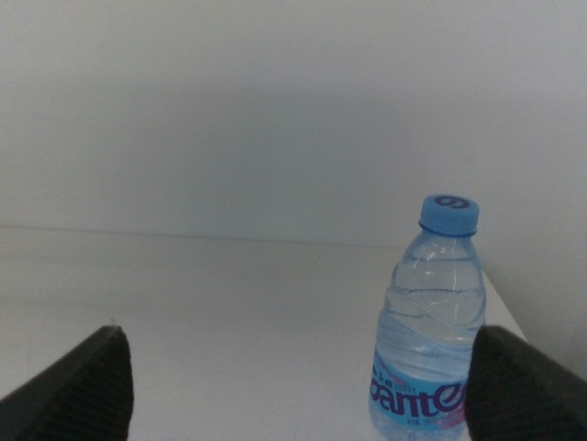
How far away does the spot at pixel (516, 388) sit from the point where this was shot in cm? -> Maybe 9.8 cm.
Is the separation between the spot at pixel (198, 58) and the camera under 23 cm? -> no
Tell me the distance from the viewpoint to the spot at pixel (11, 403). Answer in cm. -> I'd estimate 8.3 cm.
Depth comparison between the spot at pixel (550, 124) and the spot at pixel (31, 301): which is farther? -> the spot at pixel (550, 124)
